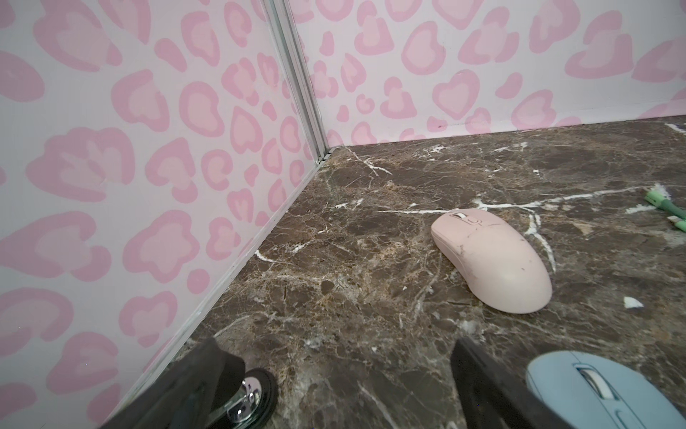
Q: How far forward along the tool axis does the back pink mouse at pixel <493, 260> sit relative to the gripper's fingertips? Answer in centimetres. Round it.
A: 9
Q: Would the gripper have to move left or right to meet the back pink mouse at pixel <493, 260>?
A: right
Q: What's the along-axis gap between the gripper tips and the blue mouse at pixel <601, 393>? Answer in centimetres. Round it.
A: 1
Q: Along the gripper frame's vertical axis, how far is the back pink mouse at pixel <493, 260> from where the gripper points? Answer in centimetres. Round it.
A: 3 down
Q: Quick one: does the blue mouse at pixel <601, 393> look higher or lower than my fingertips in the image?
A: lower
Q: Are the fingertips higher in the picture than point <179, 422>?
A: yes
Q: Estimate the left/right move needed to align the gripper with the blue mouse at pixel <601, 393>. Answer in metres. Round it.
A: 0.14 to the right
